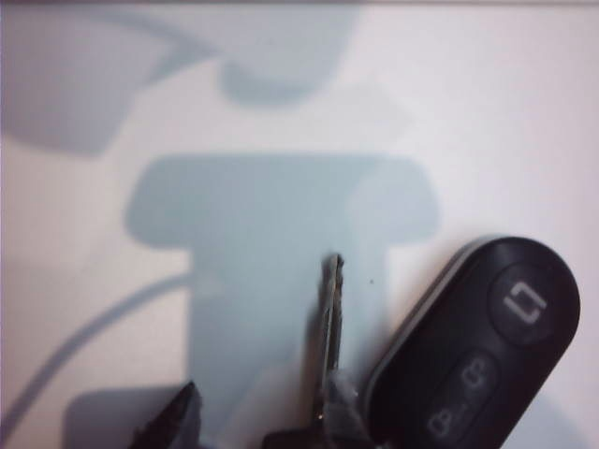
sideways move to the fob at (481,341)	right by 2 inches
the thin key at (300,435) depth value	4 inches
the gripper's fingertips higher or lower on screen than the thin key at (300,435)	higher
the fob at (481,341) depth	4 inches
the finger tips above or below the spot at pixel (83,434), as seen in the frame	above
